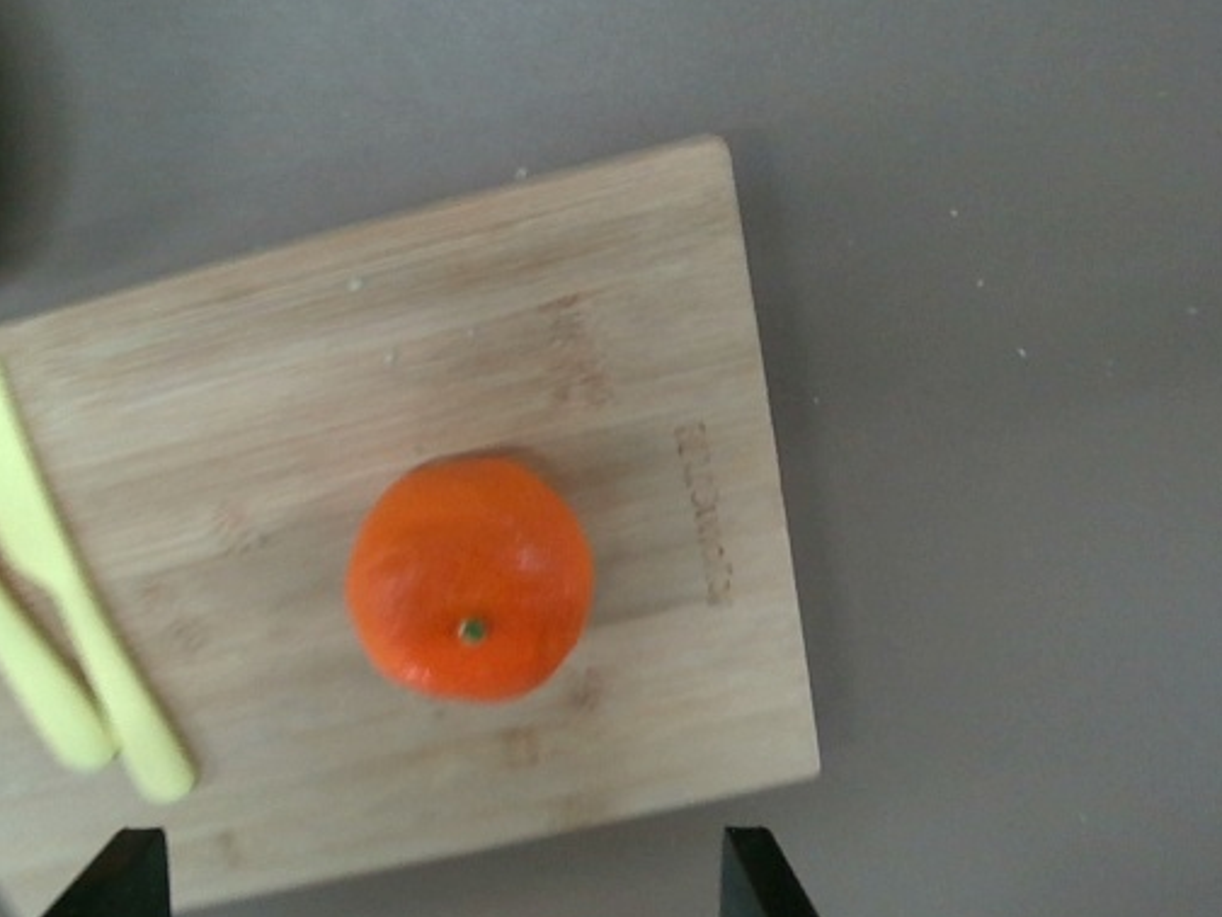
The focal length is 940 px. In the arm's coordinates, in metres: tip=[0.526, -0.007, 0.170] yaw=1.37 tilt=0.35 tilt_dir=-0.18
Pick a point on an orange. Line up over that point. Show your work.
Orange: pixel (469, 566)
Where the gripper would land: (465, 557)
Gap right in the picture ≈ 0.001 m
Gap up in the picture ≈ -0.002 m
Picture right, in the arm's axes = (cos(yaw), sin(yaw)) = (cos(1.37), sin(1.37)) = (0.199, 0.980)
Picture up, in the arm's axes = (-sin(yaw), cos(yaw)) = (-0.980, 0.199)
Move = gap right * picture right + gap up * picture up = 0.001 * (0.199, 0.980) + (-0.002) * (-0.980, 0.199) = (0.002, 0.001) m
Goal = tip + move = (0.526, -0.007) + (0.002, 0.001) = (0.528, -0.006) m
Distance to move = sqrt(0.002^2 + 0.001^2) = 0.002 m
Lined up to begin with (within 0.02 m)? 0.002 < 0.02, so yes
